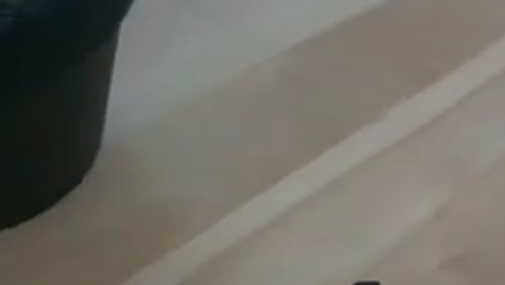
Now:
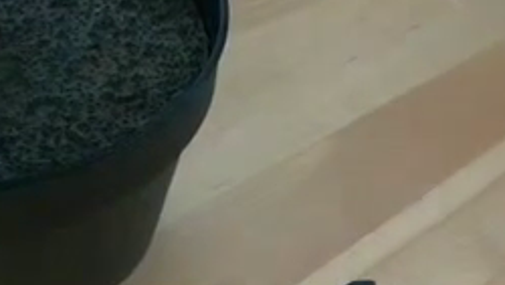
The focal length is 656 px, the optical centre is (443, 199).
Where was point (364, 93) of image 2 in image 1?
[325, 9]
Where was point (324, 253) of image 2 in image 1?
[280, 169]
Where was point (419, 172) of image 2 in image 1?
[382, 89]
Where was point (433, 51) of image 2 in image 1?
out of view
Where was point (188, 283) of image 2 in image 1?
[136, 199]
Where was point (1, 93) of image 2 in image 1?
out of view
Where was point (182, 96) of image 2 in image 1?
out of view
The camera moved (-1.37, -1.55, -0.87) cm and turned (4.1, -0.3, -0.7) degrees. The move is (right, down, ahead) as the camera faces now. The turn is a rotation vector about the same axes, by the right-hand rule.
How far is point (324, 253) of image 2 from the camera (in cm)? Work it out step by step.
Match in image 1: (280, 169)
Lens distortion: small
Corrected for the turn = (280, 169) rotated by (-4.1, 0.3, 0.7) degrees = (284, 214)
Disparity in x = 284 - 324 = -40 px
Pixels from centre = 284 - 443 = -159 px
Depth = (focal length · move right - pixels from centre · move ahead) / disparity = (656 · (-1.37) - (-159) · (-0.87)) / (-40) = (-898.72 - 138.33) / (-40) = -1037.05 / (-40) = 25.9 cm
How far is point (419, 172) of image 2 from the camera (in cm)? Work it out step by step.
Match in image 1: (382, 89)
Lens distortion: small
Corrected for the turn = (382, 89) rotated by (-4.1, 0.3, 0.7) degrees = (387, 136)
Disparity in y = 136 - 172 = -36 px
Pixels from centre = 136 - 199 = -63 px
Depth = (focal length · move down - pixels from centre · move ahead) / disparity = (656 · (-1.55) - (-63) · (-0.87)) / (-36) = (-1016.8 - 54.81) / (-36) = -1071.61 / (-36) = 29.8 cm
